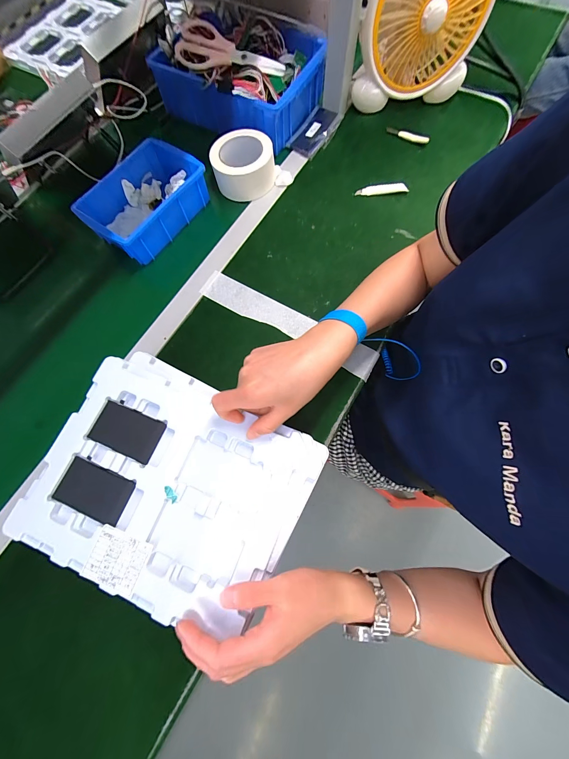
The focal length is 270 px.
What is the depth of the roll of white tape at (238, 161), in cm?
50.3
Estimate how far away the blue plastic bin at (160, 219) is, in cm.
48.4
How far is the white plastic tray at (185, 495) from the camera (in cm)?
30.6
